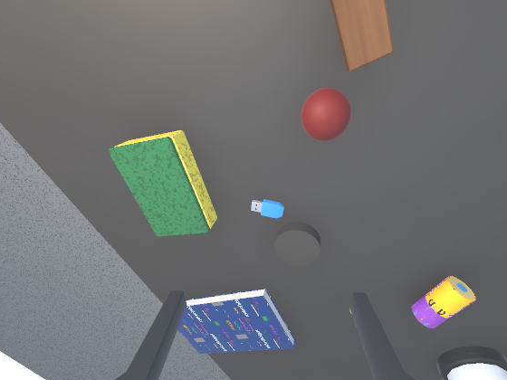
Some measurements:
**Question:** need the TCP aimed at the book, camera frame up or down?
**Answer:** down

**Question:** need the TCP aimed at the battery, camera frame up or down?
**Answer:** down

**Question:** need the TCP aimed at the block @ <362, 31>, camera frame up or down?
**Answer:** up

